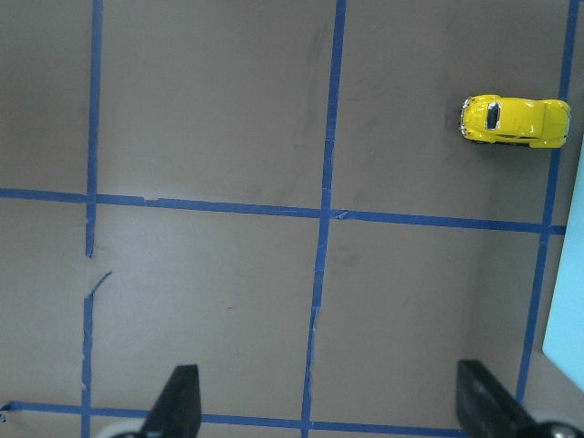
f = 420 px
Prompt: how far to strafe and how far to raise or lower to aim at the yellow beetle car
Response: Right: 17.9 cm, then up: 13.3 cm.

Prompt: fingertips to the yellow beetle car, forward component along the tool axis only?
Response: 26.2 cm.

